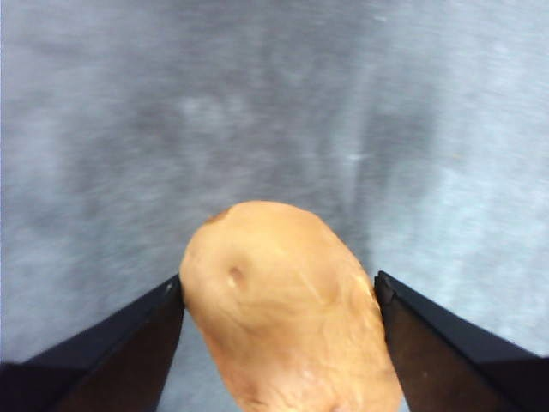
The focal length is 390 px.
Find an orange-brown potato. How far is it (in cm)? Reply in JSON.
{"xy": [283, 317], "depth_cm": 10.5}
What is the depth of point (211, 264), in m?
0.112
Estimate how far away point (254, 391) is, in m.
0.105
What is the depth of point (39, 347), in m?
0.147
